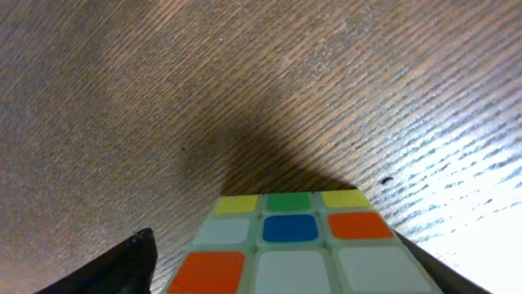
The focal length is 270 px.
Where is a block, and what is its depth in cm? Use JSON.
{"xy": [378, 269], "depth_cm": 6.0}
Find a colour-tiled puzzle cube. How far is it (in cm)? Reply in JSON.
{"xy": [303, 242], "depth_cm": 7.2}
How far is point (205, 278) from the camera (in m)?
0.06
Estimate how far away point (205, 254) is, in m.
0.07
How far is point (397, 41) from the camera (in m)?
0.09
